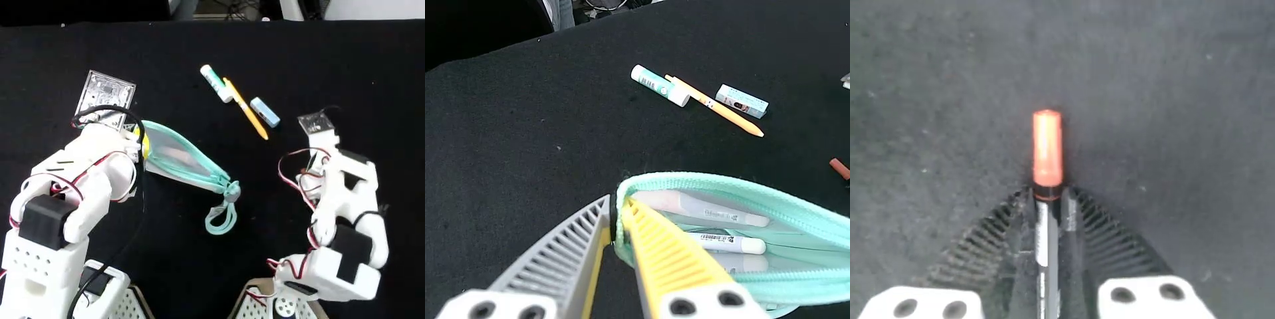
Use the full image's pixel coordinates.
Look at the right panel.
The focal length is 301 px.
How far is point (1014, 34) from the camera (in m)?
0.098
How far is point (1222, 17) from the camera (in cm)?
10.0
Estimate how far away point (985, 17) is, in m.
0.096
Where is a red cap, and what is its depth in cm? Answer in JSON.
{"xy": [1048, 147], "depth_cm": 10.3}
